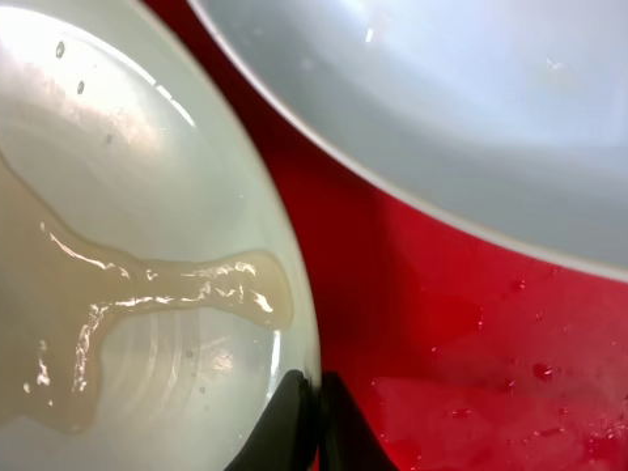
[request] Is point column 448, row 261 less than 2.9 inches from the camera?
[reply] No.
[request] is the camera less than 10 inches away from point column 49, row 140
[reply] Yes.
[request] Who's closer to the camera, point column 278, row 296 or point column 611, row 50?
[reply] point column 611, row 50
